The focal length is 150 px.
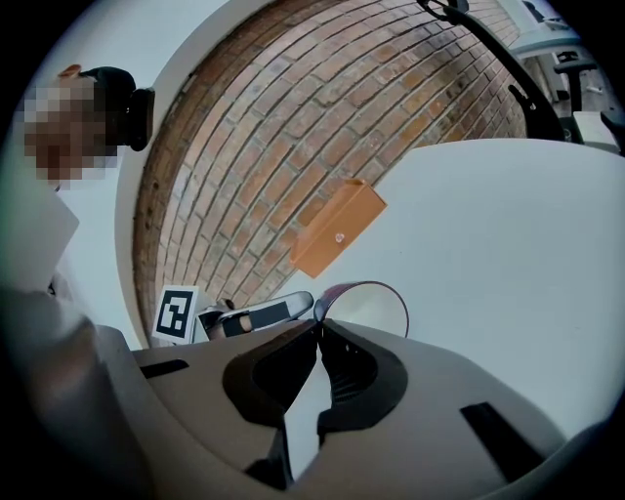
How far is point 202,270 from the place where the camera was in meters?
0.50

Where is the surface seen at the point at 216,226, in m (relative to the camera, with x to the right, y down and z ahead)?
(-0.336, -0.075, 0.430)

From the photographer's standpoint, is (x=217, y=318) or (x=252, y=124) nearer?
(x=217, y=318)

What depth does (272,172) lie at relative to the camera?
1.226 feet

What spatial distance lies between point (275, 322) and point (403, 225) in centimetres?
22.8

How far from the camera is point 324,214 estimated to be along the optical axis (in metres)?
0.38

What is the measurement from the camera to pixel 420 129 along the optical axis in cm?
32.0

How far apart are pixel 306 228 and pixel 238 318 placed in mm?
334

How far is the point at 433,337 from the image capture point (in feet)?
0.33

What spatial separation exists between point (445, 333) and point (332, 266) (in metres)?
0.25

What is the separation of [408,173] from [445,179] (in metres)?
0.12

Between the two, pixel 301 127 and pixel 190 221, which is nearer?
pixel 301 127

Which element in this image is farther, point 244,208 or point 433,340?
point 244,208

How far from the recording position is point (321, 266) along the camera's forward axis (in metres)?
0.34

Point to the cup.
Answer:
(372, 307)

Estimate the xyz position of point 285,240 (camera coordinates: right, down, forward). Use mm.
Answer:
(-103, -26, 463)

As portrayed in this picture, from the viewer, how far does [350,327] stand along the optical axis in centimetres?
9.4

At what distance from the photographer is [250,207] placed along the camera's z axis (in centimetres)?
41.3
